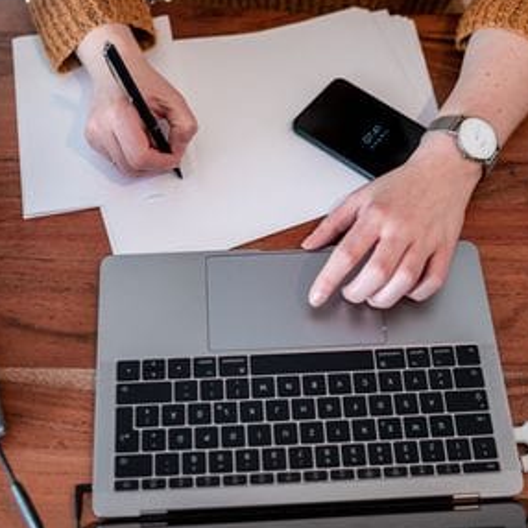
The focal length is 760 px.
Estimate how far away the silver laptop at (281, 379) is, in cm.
63.9
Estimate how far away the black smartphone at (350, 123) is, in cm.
77.7
